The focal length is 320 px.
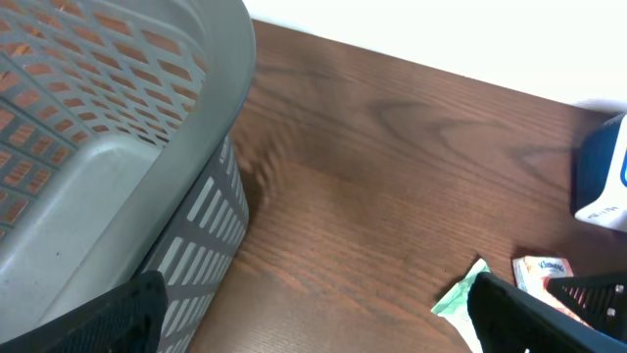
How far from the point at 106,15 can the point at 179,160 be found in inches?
6.61

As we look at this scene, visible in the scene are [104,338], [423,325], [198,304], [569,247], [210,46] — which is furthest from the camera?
[569,247]

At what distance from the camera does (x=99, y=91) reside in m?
0.314

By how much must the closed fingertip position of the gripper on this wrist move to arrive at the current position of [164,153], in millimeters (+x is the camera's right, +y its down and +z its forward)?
(-64, -44, 41)

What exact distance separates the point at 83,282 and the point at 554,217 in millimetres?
477

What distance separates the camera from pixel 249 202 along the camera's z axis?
39.7 cm

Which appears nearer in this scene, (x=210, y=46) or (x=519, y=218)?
(x=210, y=46)

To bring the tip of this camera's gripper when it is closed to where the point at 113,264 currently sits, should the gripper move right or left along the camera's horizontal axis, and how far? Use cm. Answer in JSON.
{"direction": "left", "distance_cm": 7.6}

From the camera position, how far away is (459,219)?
1.291ft

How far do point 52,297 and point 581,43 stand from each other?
0.672 meters

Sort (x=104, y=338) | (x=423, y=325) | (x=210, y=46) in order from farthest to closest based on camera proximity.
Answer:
(x=423, y=325), (x=210, y=46), (x=104, y=338)

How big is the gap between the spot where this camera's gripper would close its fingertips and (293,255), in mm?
288

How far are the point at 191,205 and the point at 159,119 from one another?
183 mm

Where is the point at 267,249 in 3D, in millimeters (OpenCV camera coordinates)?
(-56, 86, 378)

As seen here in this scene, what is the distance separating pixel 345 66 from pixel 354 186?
0.623 feet

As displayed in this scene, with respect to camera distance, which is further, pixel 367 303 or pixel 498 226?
pixel 498 226

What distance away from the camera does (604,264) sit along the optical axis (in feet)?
1.233

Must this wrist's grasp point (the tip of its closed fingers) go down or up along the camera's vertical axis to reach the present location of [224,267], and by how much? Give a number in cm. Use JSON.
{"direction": "down", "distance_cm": 6.2}

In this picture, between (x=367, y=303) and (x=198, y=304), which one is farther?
(x=367, y=303)

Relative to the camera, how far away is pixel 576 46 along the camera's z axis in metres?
0.379

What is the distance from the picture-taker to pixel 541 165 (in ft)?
1.379

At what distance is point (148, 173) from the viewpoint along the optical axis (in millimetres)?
133

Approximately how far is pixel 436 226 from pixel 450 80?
222mm

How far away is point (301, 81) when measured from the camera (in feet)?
1.519

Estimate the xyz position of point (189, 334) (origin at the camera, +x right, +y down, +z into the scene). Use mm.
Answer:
(-120, 151, 303)

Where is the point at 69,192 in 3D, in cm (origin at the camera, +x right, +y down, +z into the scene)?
(-30.2, 1.9, 38.7)

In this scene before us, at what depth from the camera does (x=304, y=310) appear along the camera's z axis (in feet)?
1.164
